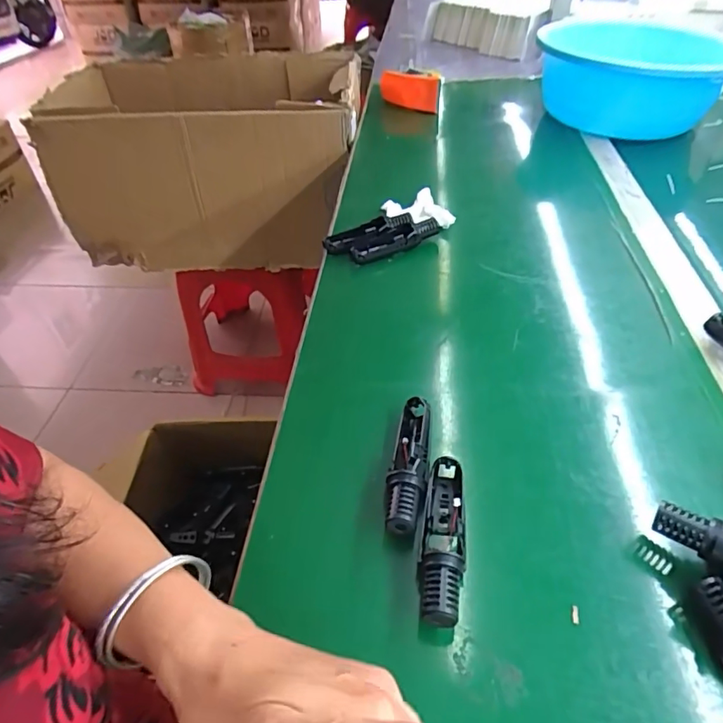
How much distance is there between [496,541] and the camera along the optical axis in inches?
14.65

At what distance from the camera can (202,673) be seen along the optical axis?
0.710 ft

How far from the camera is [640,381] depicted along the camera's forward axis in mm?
466

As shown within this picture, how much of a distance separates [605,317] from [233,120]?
763 millimetres

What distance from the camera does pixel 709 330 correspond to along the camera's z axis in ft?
1.59

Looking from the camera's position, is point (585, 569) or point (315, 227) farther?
point (315, 227)

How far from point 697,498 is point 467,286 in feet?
1.01

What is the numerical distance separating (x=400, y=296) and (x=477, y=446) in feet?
0.74

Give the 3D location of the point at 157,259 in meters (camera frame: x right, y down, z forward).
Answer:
(-0.457, -0.229, 1.121)

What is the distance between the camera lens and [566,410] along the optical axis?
0.45 meters

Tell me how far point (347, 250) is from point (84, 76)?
3.333 feet

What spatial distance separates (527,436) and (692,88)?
29.84 inches

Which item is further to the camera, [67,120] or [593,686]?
[67,120]

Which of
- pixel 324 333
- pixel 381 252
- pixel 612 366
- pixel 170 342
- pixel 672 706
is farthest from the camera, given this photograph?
pixel 170 342

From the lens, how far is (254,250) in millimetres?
1105

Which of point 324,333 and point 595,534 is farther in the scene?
point 324,333

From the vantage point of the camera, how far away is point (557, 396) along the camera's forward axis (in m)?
0.46

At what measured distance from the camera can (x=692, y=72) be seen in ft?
2.58

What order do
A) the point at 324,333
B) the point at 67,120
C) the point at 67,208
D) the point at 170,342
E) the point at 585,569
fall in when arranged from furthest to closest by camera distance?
the point at 170,342, the point at 67,208, the point at 67,120, the point at 324,333, the point at 585,569

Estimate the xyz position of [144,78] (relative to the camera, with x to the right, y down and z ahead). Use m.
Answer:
(-0.550, -0.719, 1.271)

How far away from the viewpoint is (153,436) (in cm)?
97.5

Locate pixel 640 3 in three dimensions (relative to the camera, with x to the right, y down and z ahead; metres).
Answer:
(0.696, -0.894, 1.250)

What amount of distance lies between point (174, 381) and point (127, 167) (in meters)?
0.70
